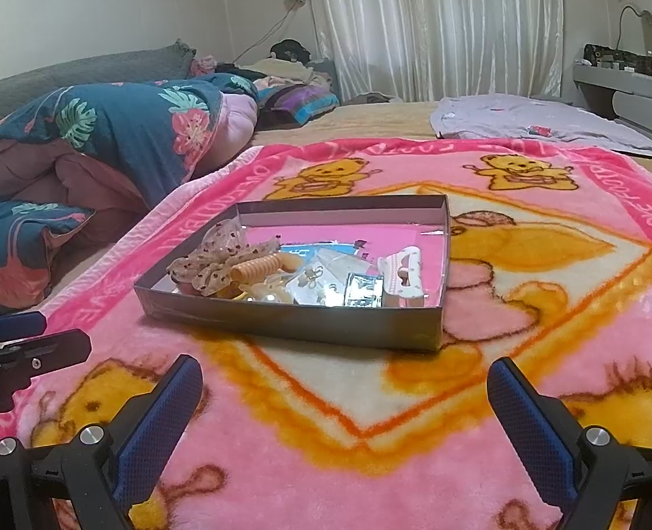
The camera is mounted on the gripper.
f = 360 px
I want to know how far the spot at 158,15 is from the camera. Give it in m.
Judging by eye, the spot at 158,15 is 1.727 m from the camera.

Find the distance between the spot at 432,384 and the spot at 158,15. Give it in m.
The spot at 432,384 and the spot at 158,15 are 2.596 m apart.

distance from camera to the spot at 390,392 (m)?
Seen from the camera, the spot at 390,392 lies at a depth of 0.221 m.

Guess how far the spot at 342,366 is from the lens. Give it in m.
The depth of the spot at 342,366 is 0.251 m.

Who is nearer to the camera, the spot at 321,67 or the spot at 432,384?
Of the spot at 321,67 and the spot at 432,384, the lower depth value goes to the spot at 432,384.

